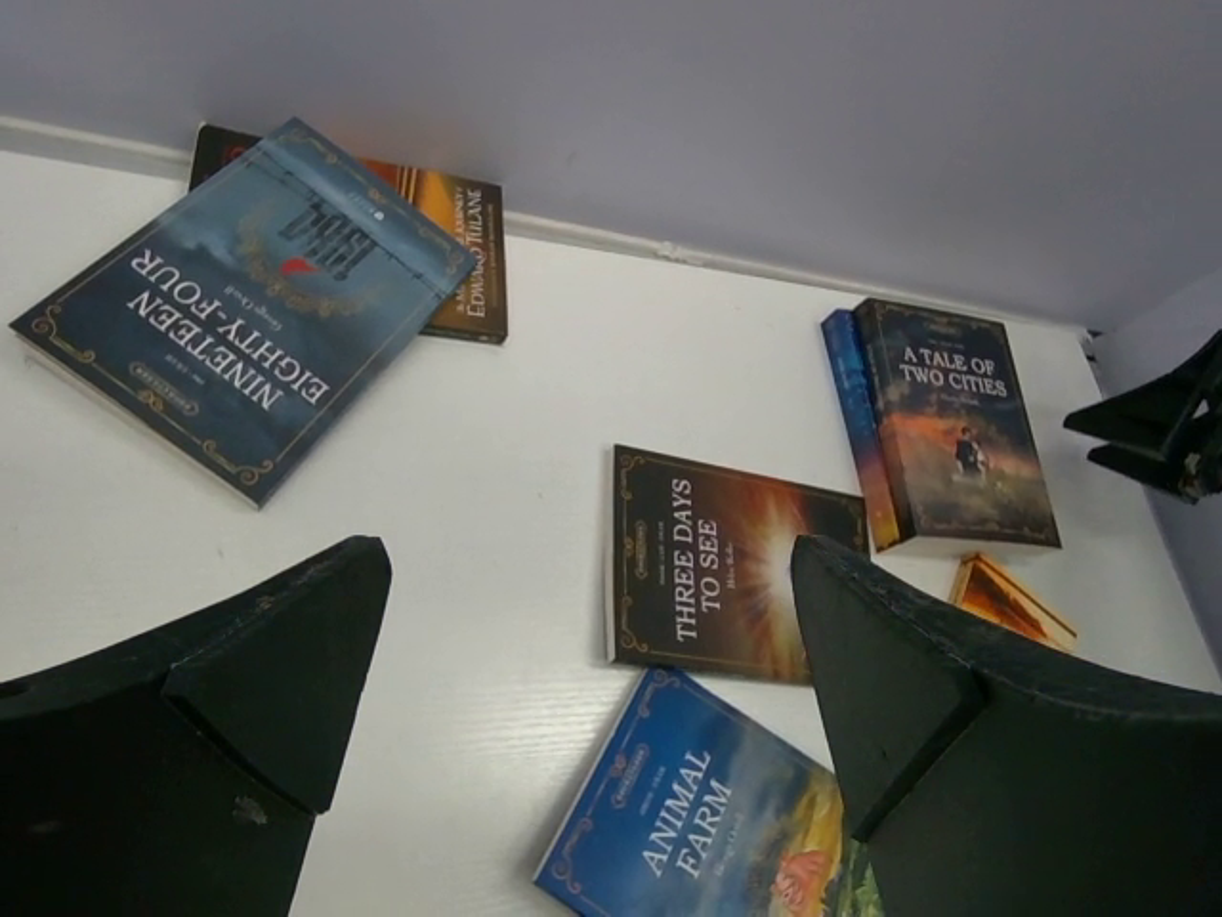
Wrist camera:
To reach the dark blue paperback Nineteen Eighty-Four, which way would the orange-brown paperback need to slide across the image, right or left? left
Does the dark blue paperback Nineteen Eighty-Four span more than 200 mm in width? no
